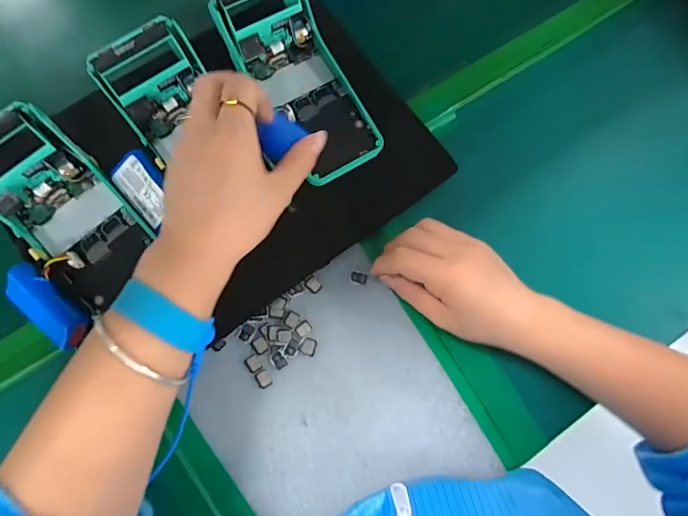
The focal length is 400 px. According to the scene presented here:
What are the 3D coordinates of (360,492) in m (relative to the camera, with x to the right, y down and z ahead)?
(0.013, 0.185, 0.319)

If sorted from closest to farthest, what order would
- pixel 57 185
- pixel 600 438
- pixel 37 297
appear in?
pixel 37 297 → pixel 57 185 → pixel 600 438

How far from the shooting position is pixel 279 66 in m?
0.36

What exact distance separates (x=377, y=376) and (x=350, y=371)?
0.02 m

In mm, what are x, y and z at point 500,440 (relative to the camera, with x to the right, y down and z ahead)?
(131, 154, 341)

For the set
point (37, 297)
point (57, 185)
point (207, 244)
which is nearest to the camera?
point (207, 244)

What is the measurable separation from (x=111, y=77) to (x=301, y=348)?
25.3 centimetres

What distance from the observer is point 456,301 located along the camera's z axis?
11.95 inches

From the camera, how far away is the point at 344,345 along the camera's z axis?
34.5 centimetres

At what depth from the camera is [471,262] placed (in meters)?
0.30

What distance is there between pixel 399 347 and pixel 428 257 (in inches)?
3.50

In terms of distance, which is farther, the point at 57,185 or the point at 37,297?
the point at 57,185

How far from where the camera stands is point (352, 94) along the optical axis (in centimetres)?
35.0

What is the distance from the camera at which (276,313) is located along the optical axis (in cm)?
34.8

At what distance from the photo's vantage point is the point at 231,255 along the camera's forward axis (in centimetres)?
26.7

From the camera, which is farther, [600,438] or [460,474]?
[600,438]

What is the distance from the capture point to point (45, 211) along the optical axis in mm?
331

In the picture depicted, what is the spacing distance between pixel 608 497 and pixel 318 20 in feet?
1.97

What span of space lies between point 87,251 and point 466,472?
1.155 feet

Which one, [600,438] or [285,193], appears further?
[600,438]

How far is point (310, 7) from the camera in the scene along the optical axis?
0.34 m

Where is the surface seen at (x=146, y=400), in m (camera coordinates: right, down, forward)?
(-0.112, 0.081, 0.229)

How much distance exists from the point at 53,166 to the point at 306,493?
319 millimetres
